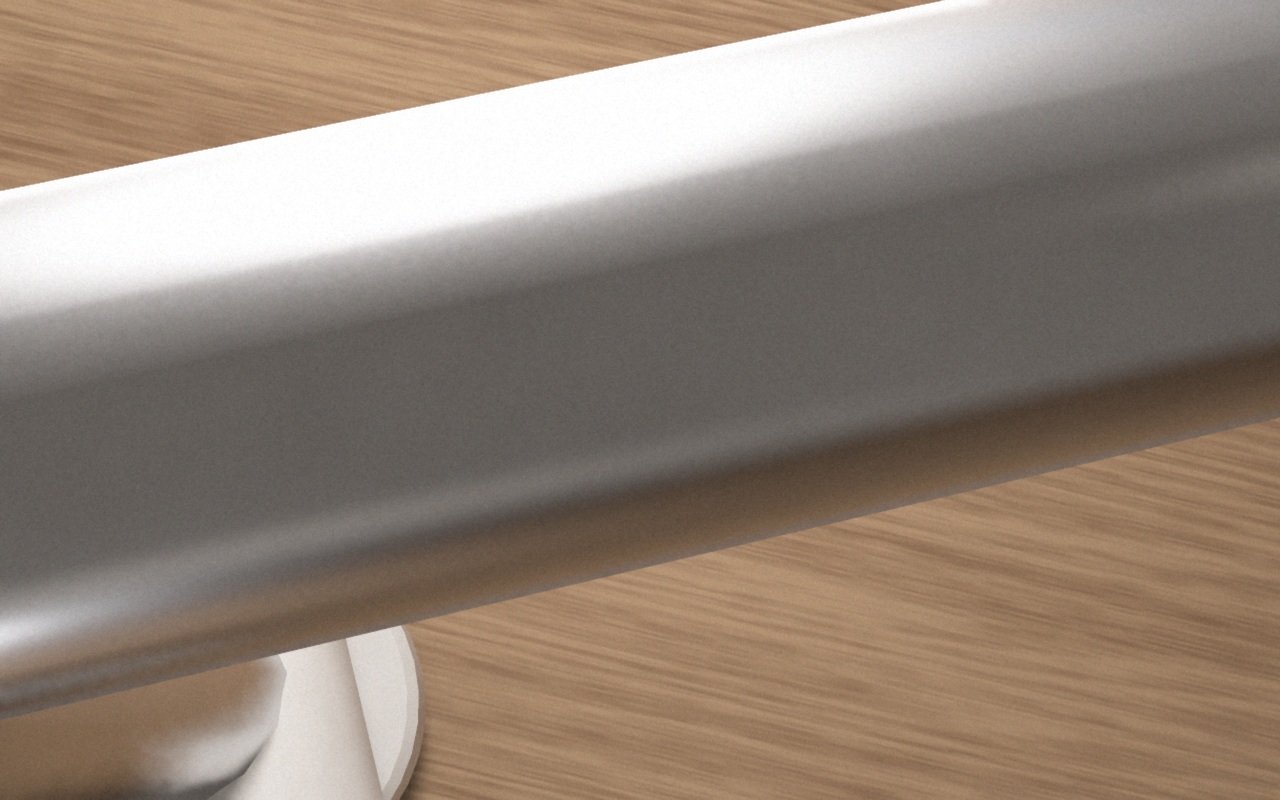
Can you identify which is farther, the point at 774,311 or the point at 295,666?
the point at 295,666

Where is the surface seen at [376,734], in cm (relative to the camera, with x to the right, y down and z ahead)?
(-10.0, 12.7, 77.9)

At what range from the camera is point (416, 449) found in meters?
0.289

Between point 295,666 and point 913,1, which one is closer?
point 295,666

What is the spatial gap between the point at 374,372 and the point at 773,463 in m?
0.061

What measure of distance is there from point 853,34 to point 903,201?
0.036 m

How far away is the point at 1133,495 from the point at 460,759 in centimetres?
29.1

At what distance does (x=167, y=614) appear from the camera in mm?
293

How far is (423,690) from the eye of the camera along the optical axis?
807 millimetres

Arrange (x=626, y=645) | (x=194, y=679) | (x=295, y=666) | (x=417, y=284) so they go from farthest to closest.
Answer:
(x=626, y=645)
(x=295, y=666)
(x=194, y=679)
(x=417, y=284)

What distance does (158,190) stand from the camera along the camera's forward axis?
11.77 inches

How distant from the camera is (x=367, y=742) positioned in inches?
28.16

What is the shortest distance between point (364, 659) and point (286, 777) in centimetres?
11.4

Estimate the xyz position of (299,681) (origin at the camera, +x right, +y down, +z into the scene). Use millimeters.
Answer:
(-114, 94, 689)

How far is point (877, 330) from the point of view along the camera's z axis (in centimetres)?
29.7

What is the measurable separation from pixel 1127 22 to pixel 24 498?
177mm

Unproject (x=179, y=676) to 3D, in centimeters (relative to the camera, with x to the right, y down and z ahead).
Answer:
(-7.0, 4.2, 31.0)

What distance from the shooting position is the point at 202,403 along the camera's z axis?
0.282m

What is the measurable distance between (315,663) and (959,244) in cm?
44.4

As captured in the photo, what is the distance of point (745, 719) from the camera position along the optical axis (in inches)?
32.09

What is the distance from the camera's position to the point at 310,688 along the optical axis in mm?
692

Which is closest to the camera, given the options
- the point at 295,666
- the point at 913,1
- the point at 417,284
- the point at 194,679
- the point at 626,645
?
the point at 417,284

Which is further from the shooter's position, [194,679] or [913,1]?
[913,1]
